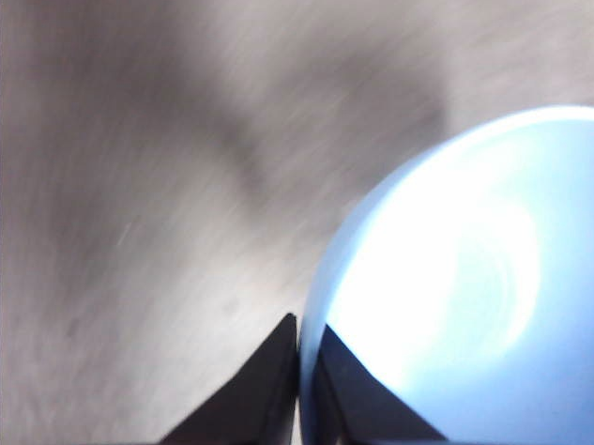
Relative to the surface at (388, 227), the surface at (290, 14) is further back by 5.7 cm.
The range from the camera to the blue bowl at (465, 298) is 18.5 cm.
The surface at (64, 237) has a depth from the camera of 19.6 cm.
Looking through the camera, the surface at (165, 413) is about 21.2 cm away.
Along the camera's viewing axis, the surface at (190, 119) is 21.1 cm out.
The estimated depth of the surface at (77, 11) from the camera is 19.3 cm.
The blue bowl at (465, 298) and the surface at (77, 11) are 21.4 cm apart.
